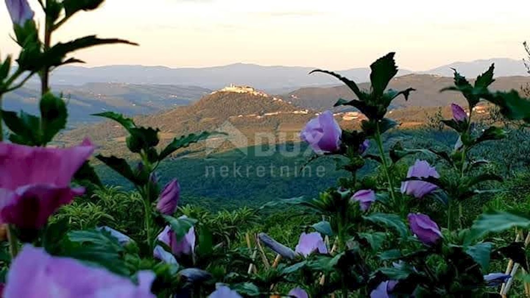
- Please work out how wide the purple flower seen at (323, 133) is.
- 0.06 meters
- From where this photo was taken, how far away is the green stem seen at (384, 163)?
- 1.56 meters
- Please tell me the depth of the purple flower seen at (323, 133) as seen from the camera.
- 1.65 meters
